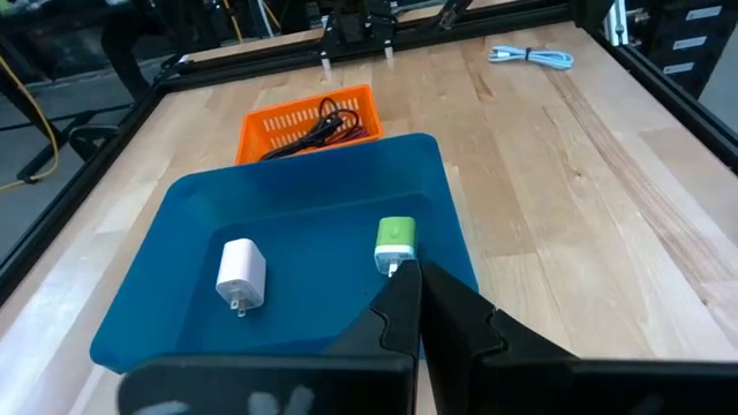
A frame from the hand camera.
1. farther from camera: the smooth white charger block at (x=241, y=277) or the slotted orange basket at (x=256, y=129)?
slotted orange basket
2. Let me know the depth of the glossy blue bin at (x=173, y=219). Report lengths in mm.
340
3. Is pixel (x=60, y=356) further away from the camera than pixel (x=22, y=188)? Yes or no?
no
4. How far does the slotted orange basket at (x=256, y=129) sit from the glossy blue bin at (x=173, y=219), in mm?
164
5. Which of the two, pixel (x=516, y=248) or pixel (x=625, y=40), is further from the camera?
pixel (x=625, y=40)
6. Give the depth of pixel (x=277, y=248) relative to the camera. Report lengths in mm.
363
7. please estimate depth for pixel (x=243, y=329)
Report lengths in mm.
307
